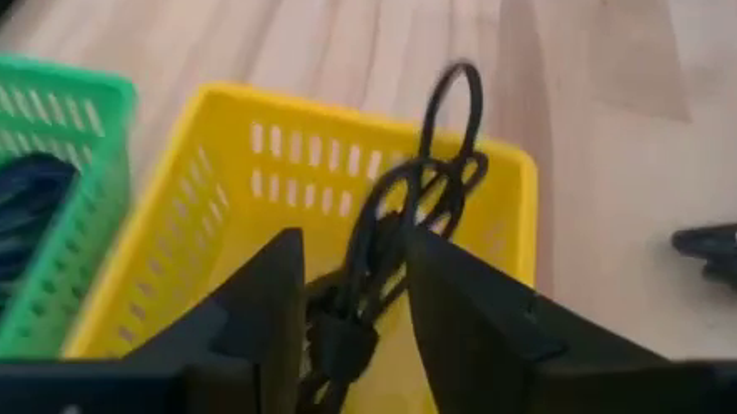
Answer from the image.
How far is it from the fingertips to the yellow slotted plastic basket at x=271, y=174? [centimetres] Digits only.
9.7
